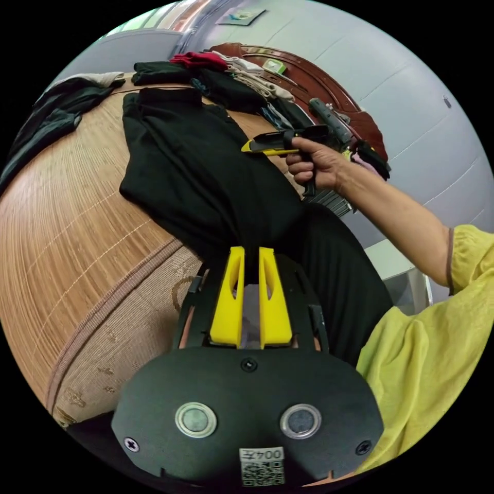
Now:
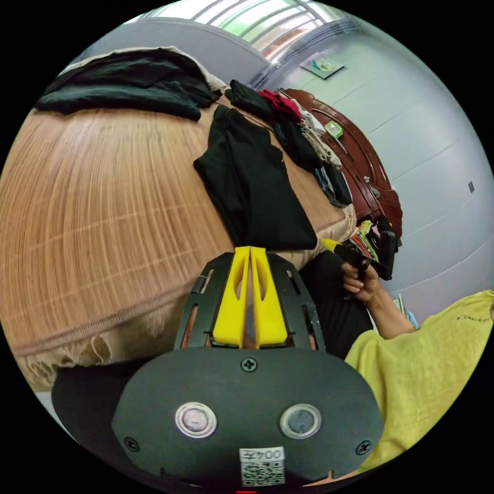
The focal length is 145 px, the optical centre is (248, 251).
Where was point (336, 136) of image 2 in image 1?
[279, 72]
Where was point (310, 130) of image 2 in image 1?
[242, 73]
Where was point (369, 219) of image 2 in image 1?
[346, 148]
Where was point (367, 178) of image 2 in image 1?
[329, 105]
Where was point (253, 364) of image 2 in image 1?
on the gripper
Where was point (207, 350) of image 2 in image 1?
on the gripper
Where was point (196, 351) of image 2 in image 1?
on the gripper
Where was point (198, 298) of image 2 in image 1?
on the gripper
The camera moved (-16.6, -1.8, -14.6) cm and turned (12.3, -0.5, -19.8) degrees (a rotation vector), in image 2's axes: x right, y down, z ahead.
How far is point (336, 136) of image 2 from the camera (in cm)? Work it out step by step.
Same point in image 1: (279, 72)
Lens distortion: too large to triangulate
Depth by eye ≈ 120.3 cm
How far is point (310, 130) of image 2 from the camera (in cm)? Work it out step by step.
Same point in image 1: (242, 73)
Lens distortion: too large to triangulate
Depth by eye ≈ 95.8 cm
